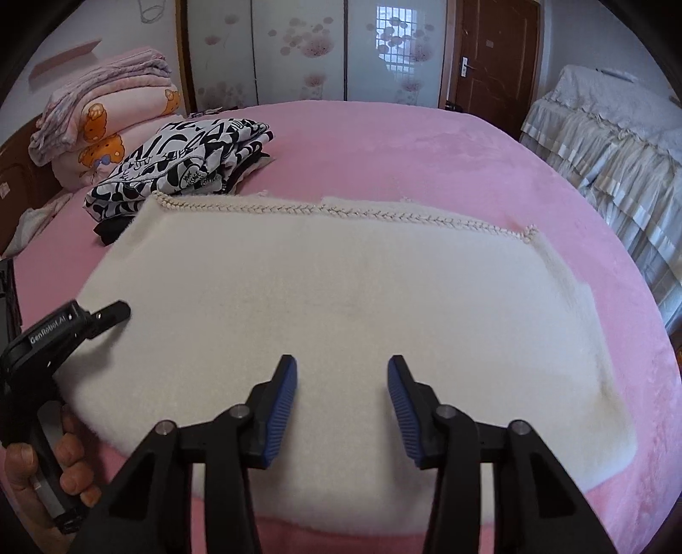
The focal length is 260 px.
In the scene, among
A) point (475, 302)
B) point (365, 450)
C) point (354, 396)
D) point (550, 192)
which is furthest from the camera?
point (550, 192)

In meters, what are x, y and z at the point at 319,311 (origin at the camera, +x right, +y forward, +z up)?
(-0.017, 0.195, -0.013)

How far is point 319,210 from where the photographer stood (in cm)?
27.8

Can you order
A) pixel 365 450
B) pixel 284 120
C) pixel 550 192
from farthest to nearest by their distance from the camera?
pixel 284 120
pixel 550 192
pixel 365 450

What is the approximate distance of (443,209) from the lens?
0.969 ft

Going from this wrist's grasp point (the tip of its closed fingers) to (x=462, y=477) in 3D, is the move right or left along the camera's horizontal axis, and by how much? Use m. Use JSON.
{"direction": "right", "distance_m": 0.029}

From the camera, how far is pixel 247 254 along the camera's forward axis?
0.23m

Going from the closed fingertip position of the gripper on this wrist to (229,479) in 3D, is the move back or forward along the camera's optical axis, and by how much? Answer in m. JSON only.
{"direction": "back", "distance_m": 0.080}

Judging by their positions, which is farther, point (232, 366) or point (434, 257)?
point (434, 257)

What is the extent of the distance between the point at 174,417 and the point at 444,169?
0.52 metres

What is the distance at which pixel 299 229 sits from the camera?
0.846ft

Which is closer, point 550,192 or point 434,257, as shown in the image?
point 434,257

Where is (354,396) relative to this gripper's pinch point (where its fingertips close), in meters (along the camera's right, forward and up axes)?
(0.007, 0.026, -0.028)

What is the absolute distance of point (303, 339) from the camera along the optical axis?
18.0cm

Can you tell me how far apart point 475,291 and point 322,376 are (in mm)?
151

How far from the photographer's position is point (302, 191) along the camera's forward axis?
0.35 m

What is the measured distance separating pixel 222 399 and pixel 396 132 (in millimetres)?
733

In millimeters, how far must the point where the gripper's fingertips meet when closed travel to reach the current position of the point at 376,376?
45

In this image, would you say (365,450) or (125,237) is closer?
(365,450)

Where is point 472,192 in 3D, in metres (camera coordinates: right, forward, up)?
(0.207, 0.355, 0.160)

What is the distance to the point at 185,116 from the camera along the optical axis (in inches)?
60.39

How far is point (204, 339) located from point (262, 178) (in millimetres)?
321

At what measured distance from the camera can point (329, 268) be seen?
0.22m

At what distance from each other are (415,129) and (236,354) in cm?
78.5

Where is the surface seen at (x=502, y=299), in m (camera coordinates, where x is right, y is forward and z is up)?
(0.147, 0.206, -0.005)

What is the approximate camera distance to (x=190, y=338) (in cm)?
17.5

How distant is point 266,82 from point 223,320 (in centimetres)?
212.6
